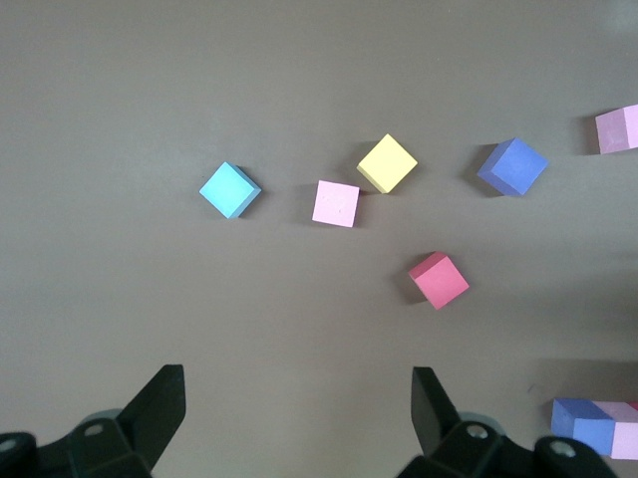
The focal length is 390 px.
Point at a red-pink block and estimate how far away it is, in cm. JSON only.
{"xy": [437, 276], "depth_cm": 57.6}
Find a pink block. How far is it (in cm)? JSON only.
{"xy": [335, 203], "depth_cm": 56.7}
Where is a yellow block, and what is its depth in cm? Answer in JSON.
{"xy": [389, 163], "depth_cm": 55.7}
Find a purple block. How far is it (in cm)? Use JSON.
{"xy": [616, 126], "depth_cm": 56.1}
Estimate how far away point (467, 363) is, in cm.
65.1
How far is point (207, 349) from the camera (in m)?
0.665
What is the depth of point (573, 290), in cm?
63.0
